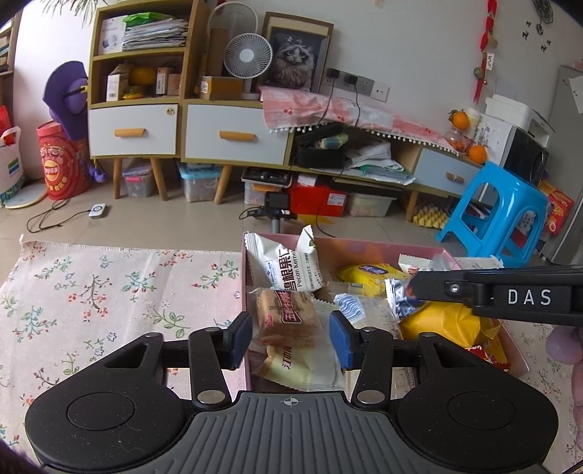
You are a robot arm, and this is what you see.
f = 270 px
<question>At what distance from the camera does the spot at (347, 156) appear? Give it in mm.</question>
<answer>1011</answer>
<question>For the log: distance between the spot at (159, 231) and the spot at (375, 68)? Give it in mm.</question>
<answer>1145</answer>
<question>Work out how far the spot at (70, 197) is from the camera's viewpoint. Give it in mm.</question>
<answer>890</answer>
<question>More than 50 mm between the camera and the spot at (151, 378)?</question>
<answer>Yes.</answer>
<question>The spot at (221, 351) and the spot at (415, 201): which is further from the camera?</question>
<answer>spot at (415, 201)</answer>
